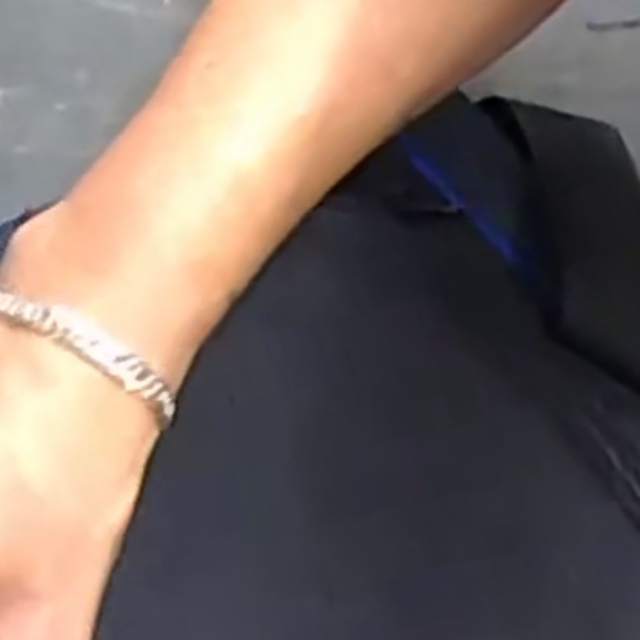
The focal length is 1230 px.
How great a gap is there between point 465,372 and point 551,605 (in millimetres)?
69

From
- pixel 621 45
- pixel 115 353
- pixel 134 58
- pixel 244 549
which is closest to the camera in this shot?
pixel 115 353

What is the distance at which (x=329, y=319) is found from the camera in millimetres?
380

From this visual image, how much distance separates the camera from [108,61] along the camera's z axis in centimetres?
44.6

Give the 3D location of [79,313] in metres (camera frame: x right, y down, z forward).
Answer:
(-0.055, -0.001, 0.279)

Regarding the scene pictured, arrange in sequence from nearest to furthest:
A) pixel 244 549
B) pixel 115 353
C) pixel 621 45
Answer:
pixel 115 353
pixel 244 549
pixel 621 45

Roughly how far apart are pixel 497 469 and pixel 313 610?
0.223 ft

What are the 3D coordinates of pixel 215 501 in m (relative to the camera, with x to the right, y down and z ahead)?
(-0.030, 0.052, 0.356)

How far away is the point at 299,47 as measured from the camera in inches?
11.73

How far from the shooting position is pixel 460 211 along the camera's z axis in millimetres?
405

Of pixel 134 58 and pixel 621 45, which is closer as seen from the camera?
pixel 134 58

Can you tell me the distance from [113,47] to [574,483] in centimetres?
22.6

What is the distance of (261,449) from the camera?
0.36 m

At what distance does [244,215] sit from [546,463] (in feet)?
0.44

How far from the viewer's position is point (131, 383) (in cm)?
28.1

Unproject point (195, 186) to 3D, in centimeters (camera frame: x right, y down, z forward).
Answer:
(-2.9, -3.1, 28.7)

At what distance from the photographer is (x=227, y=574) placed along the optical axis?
0.35m

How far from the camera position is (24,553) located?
0.886 feet

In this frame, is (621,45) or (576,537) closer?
(576,537)

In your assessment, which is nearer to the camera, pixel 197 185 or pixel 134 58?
pixel 197 185

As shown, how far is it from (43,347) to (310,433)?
0.11 metres

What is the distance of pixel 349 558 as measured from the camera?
358 mm

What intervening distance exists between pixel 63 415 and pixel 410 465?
127 mm
